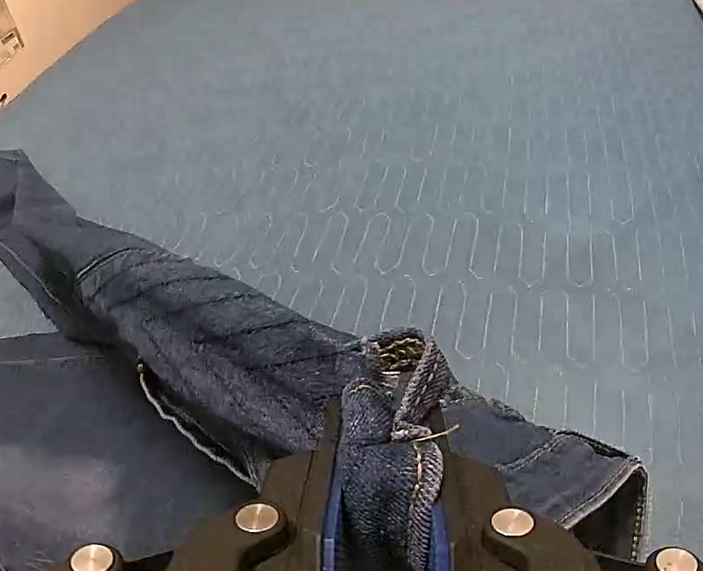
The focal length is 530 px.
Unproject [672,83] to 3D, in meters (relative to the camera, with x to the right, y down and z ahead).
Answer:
(0.351, -0.224, 0.477)

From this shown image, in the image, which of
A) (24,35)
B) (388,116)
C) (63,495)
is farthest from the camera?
(24,35)

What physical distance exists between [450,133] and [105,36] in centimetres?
99.1

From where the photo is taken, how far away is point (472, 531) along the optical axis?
0.263 feet

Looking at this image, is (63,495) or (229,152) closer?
(63,495)

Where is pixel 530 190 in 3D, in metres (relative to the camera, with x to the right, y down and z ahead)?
(0.145, -0.078, 0.410)

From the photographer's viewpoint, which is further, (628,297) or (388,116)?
(388,116)

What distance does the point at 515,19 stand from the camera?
2.092 feet

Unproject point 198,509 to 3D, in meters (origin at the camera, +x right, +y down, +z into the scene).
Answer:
(-0.089, 0.127, 0.275)

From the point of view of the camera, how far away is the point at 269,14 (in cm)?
83.4

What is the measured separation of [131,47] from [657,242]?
3.230ft

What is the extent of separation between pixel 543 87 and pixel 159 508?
0.519 meters

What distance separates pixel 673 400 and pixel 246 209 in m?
0.375

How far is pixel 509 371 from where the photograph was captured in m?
0.310

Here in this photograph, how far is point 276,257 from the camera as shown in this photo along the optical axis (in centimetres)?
41.9

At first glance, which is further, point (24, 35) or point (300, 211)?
point (24, 35)

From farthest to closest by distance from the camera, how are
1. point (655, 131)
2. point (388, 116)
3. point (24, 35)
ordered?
point (24, 35)
point (388, 116)
point (655, 131)

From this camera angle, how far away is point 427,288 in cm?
36.7

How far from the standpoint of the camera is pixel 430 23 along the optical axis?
2.182 feet

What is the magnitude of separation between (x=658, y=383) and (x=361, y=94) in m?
0.434

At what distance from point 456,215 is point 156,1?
3.823 feet

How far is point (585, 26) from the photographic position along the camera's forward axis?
59.5 cm

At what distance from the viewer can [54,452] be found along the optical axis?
1.074 ft
